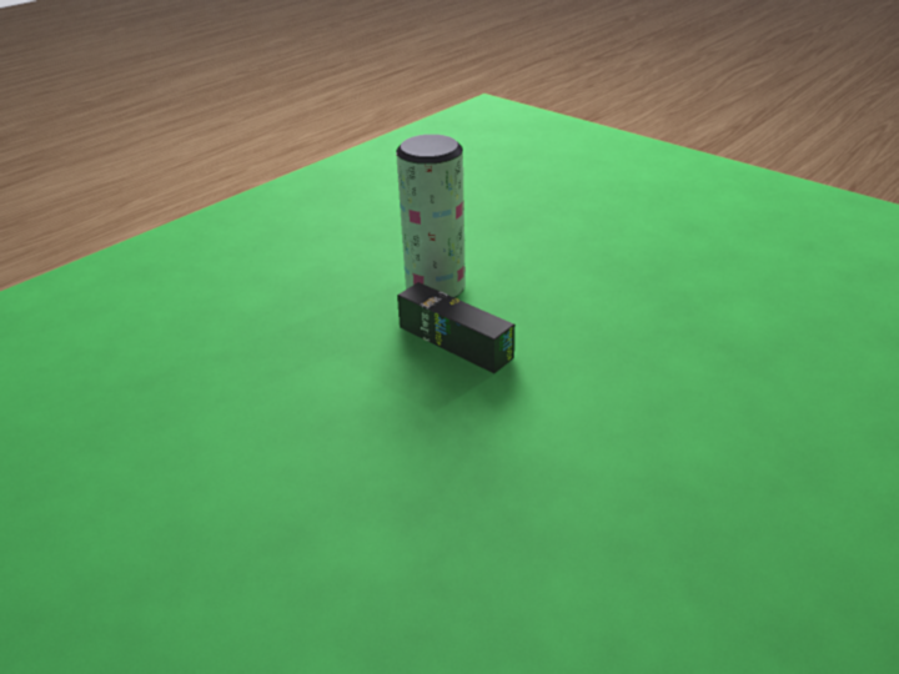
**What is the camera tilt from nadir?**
54 deg

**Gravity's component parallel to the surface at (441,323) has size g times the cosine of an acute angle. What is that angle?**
1 deg

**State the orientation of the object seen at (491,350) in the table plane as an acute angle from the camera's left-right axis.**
41 deg

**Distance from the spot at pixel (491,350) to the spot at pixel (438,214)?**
12.1 centimeters

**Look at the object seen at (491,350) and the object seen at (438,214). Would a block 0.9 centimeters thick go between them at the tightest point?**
Yes

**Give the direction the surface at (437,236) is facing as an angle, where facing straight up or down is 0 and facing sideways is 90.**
90 deg

